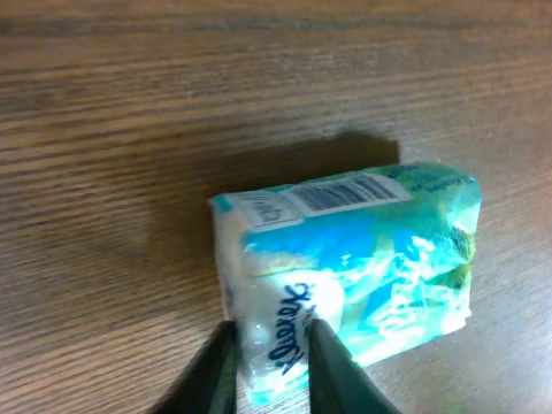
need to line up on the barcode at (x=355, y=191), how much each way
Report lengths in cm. 2.1 cm to the right / 3.4 cm up.
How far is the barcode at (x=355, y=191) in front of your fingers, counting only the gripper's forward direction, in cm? 1.7 cm.
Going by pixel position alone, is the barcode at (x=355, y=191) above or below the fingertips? Above.
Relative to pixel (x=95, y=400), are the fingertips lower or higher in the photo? Higher.
